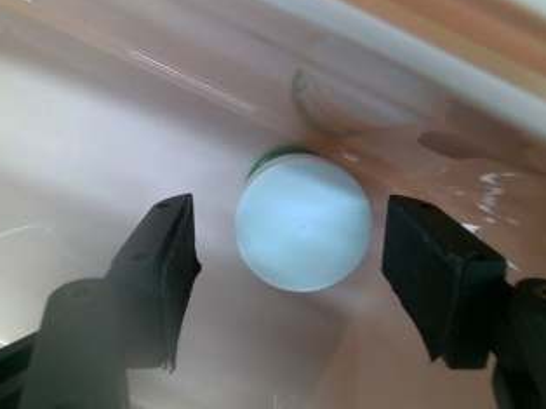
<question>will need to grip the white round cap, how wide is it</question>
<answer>approximately 4.0 centimetres</answer>
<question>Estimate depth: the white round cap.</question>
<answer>approximately 11.0 centimetres</answer>
